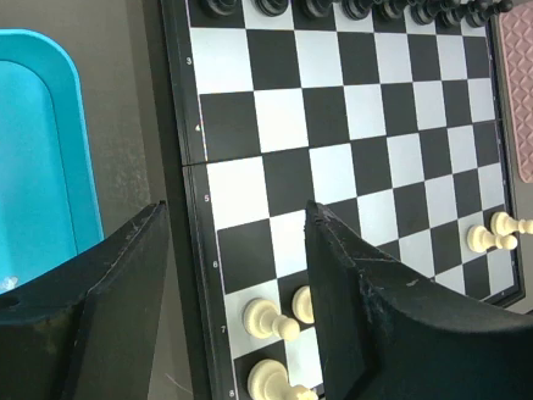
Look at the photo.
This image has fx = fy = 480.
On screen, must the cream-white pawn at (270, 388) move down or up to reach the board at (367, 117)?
up

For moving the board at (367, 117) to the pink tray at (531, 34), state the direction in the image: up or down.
up

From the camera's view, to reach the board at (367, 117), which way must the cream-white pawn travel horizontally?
right

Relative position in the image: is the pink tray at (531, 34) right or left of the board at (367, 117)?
right

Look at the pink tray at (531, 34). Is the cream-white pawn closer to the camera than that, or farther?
closer

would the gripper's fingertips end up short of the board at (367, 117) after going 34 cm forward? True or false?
False.

